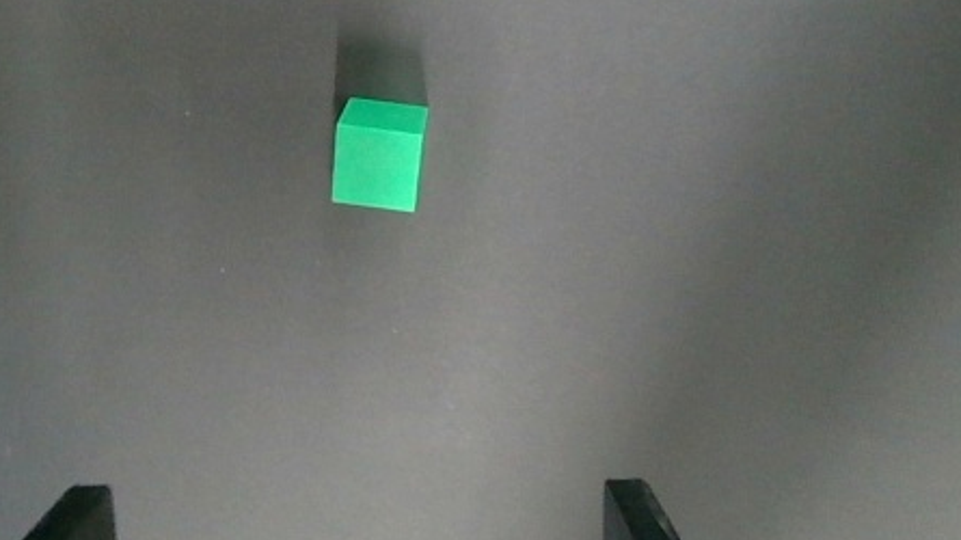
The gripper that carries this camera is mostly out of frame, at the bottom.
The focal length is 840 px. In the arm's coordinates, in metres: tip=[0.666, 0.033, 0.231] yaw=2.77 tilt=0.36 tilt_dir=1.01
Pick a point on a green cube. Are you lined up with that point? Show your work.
Green cube: pixel (376, 167)
Where the gripper would land: (424, 158)
Gap right in the image ~ -0.019 m
Gap up in the image ~ -0.002 m
Image right, in the arm's axes = (cos(yaw), sin(yaw)) = (cos(2.77), sin(2.77)) = (-0.932, 0.363)
Image up, in the arm's axes = (-sin(yaw), cos(yaw)) = (-0.363, -0.932)
Move = gap right * image right + gap up * image up = -0.019 * (-0.932, 0.363) + (-0.002) * (-0.363, -0.932) = (0.018, -0.005) m
New position = tip + move = (0.666, 0.033) + (0.018, -0.005) = (0.684, 0.028) m
Distance to move = sqrt(0.018**2 + (-0.005)**2) = 0.019 m
Lined up (within 0.02 m)? 0.019 < 0.02, so yes
